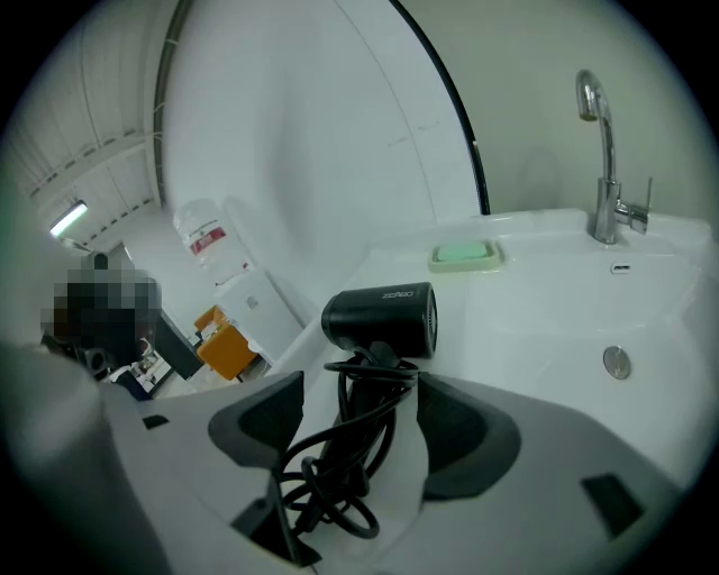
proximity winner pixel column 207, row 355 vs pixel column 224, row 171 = pixel column 224, row 171
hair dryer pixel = column 381, row 319
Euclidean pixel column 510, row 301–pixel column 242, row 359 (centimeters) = 164
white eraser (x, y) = not in the image
